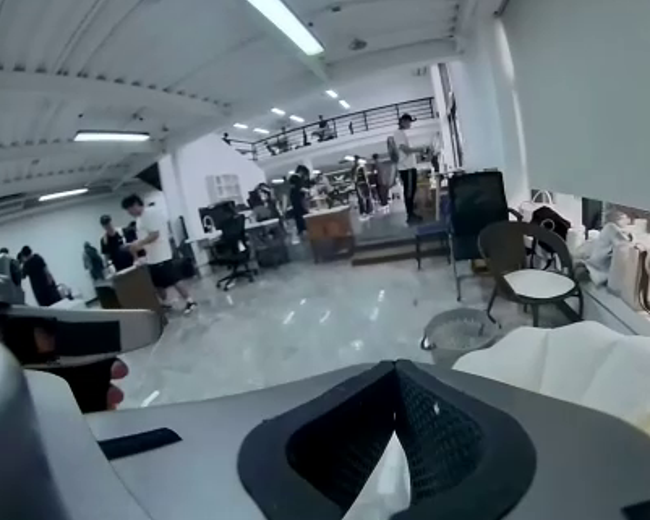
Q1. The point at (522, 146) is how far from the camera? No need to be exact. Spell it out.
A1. one hundred sixty-four centimetres

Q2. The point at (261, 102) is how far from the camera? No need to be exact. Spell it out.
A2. three hundred fifty-eight centimetres

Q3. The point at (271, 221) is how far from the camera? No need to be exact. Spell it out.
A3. four hundred twenty centimetres

